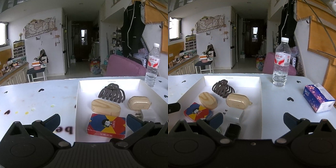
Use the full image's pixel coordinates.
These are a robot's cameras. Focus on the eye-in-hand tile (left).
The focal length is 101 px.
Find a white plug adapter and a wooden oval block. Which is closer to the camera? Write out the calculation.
White plug adapter: at (147, 113), depth ≈ 24.5 cm
Wooden oval block: at (105, 107), depth ≈ 28.2 cm
Comparison: 24.5 < 28.2
Closer to the camera: white plug adapter
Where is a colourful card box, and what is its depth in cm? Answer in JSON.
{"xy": [106, 125], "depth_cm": 22.7}
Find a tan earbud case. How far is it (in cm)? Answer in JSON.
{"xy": [139, 103], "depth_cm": 27.9}
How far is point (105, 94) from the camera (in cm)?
34.1
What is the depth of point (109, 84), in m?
0.355
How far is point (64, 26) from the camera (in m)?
2.310
